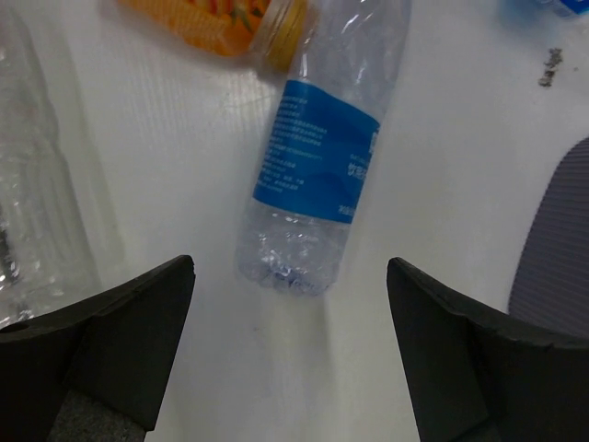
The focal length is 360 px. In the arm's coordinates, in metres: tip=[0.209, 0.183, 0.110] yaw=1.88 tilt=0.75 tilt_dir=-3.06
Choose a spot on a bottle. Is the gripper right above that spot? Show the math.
Bottle: pixel (336, 97)
Spot straight below the gripper: (275, 243)
Error right in the picture ≈ 0.034 m
Error up in the picture ≈ 0.075 m
Picture right, in the arm's axes = (cos(yaw), sin(yaw)) = (cos(1.88), sin(1.88)) = (-0.304, 0.953)
Picture up, in the arm's axes = (-sin(yaw), cos(yaw)) = (-0.953, -0.304)
Move = error right × picture right + error up × picture up = 0.034 × (-0.304, 0.953) + 0.075 × (-0.953, -0.304) = (-0.082, 0.010) m
New position = tip + move = (0.209, 0.183) + (-0.082, 0.010) = (0.127, 0.193) m
Length of the move = √((-0.082)² + 0.010²) = 0.083 m
Lined up (within 0.02 m)? 0.083 ≥ 0.02, so no
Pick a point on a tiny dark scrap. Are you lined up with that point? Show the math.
Tiny dark scrap: pixel (550, 66)
Spot straight below the gripper: (275, 243)
Error right in the picture ≈ 0.214 m
Error up in the picture ≈ 0.113 m
Picture right, in the arm's axes = (cos(yaw), sin(yaw)) = (cos(1.88), sin(1.88)) = (-0.304, 0.953)
Picture up, in the arm's axes = (-sin(yaw), cos(yaw)) = (-0.953, -0.304)
Move = error right × picture right + error up × picture up = 0.214 × (-0.304, 0.953) + 0.113 × (-0.953, -0.304) = (-0.173, 0.170) m
New position = tip + move = (0.209, 0.183) + (-0.173, 0.170) = (0.036, 0.353) m
Length of the move = √((-0.173)² + 0.170²) = 0.243 m
Lined up (within 0.02 m)? 0.243 ≥ 0.02, so no
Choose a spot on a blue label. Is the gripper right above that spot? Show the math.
Blue label: pixel (317, 157)
Spot straight below the gripper: (275, 243)
Error right in the picture ≈ 0.022 m
Error up in the picture ≈ 0.045 m
Picture right, in the arm's axes = (cos(yaw), sin(yaw)) = (cos(1.88), sin(1.88)) = (-0.304, 0.953)
Picture up, in the arm's axes = (-sin(yaw), cos(yaw)) = (-0.953, -0.304)
Move = error right × picture right + error up × picture up = 0.022 × (-0.304, 0.953) + 0.045 × (-0.953, -0.304) = (-0.050, 0.007) m
New position = tip + move = (0.209, 0.183) + (-0.050, 0.007) = (0.159, 0.190) m
Length of the move = √((-0.050)² + 0.007²) = 0.050 m
Lined up (within 0.02 m)? 0.050 ≥ 0.02, so no
